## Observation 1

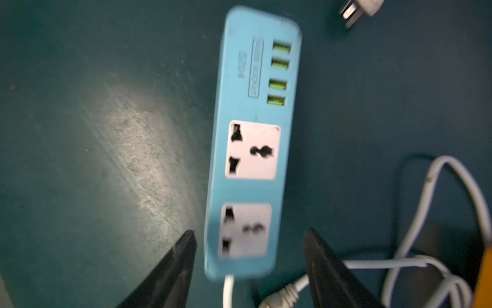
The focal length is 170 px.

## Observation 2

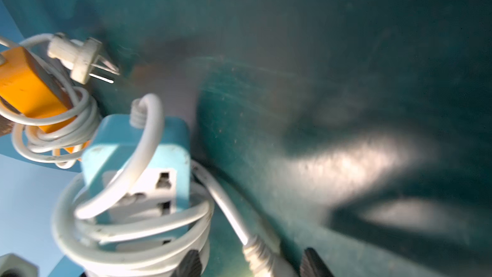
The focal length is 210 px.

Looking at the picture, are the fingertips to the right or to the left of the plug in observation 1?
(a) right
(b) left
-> b
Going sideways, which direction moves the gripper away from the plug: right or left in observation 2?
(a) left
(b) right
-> b
